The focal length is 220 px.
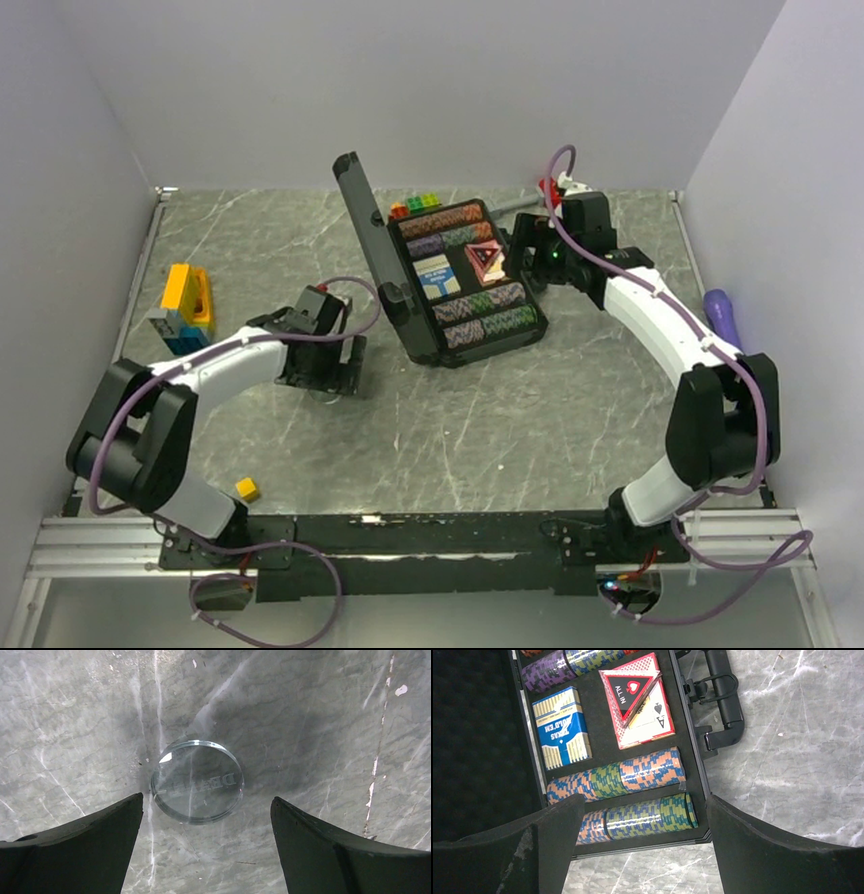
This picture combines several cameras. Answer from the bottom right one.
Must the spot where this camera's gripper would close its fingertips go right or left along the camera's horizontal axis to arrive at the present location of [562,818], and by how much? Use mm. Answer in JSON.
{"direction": "left", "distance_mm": 42}

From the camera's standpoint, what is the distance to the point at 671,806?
233 mm

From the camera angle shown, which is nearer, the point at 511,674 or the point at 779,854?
the point at 779,854

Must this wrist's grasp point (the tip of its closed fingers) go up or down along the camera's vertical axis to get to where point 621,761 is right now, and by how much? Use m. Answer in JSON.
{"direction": "up", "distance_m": 0.029}

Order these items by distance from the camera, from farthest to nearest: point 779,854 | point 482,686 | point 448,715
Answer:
point 482,686, point 448,715, point 779,854

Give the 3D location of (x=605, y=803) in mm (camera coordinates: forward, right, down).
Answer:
(269, -57, 40)

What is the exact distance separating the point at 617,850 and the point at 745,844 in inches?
8.26

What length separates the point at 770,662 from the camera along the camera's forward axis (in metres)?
0.258

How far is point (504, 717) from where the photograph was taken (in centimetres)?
28.9

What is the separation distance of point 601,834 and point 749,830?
0.203 metres

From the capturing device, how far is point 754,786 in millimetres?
269

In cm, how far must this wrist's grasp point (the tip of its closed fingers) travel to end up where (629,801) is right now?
11.3

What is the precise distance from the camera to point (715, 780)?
28.2 centimetres

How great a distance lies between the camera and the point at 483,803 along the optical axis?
9.80 inches

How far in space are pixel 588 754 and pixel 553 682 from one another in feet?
0.343

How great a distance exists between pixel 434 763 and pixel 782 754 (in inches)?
14.83

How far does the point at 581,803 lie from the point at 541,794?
0.585 feet

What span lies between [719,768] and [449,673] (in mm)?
335

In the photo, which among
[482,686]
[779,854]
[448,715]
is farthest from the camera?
[482,686]

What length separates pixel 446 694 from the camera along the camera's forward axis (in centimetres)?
24.2

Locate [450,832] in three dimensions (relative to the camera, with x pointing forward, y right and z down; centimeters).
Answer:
(22.1, -20.4, 6.2)

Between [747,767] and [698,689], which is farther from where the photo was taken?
[747,767]

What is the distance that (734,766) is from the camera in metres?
0.274

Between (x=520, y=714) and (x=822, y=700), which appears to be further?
(x=520, y=714)

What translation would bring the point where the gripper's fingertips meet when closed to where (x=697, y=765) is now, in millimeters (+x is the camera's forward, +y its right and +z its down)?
(87, 54, -24)

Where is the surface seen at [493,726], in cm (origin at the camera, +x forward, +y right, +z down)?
(27.5, -20.1, -5.6)

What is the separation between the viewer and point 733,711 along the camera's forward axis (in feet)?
0.827
